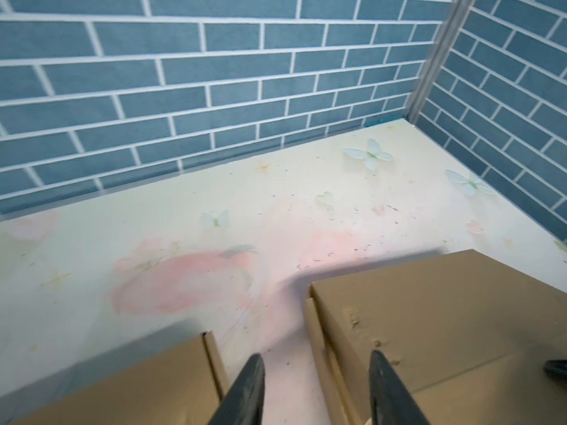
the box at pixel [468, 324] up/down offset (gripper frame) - down 5 in
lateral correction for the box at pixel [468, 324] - right 6 in
